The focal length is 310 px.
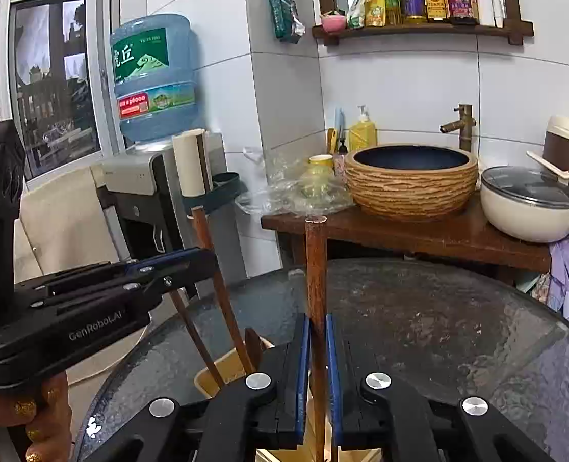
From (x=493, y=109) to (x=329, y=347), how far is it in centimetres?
107.4

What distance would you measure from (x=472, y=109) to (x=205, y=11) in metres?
0.926

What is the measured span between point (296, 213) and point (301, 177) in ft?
0.369

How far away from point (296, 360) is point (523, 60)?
1125 millimetres

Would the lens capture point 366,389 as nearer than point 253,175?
Yes

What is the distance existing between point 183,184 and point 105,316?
760 mm

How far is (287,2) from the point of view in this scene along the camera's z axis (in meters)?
0.794

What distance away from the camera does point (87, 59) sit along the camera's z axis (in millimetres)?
814

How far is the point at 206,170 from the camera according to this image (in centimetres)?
81.0

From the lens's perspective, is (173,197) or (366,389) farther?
(173,197)

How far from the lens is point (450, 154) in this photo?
0.853 m

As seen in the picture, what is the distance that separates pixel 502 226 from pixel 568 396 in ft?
1.505

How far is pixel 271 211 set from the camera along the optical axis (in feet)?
3.070

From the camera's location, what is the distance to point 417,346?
1.316 feet

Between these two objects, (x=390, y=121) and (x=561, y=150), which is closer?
(x=561, y=150)

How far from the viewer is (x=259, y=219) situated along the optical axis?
1023 millimetres

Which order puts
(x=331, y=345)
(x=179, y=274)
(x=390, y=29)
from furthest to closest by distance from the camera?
(x=390, y=29)
(x=179, y=274)
(x=331, y=345)

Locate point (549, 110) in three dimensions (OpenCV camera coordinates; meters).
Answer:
(0.847, -0.412, 0.689)

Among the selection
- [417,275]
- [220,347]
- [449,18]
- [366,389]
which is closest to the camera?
[366,389]

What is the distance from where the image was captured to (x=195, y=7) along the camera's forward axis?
0.800m

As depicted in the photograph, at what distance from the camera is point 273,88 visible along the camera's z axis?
35.24 inches

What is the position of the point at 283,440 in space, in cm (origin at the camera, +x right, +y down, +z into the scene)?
(-0.2, 5.1, 6.4)

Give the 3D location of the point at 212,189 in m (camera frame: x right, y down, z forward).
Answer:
(-0.199, -0.115, 0.849)
